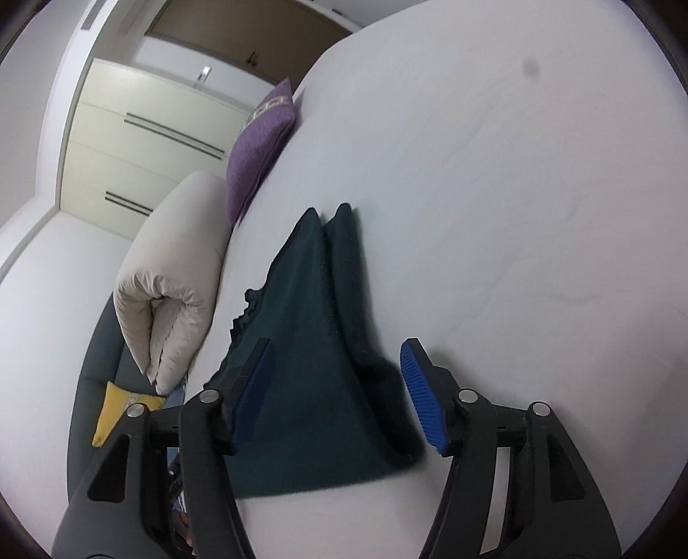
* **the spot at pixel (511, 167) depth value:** 103 millimetres
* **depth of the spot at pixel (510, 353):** 83 millimetres
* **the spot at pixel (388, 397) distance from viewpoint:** 129 millimetres
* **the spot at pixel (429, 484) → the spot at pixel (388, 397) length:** 53 millimetres
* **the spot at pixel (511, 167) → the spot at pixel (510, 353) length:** 88 millimetres
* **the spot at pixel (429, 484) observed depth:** 88 millimetres
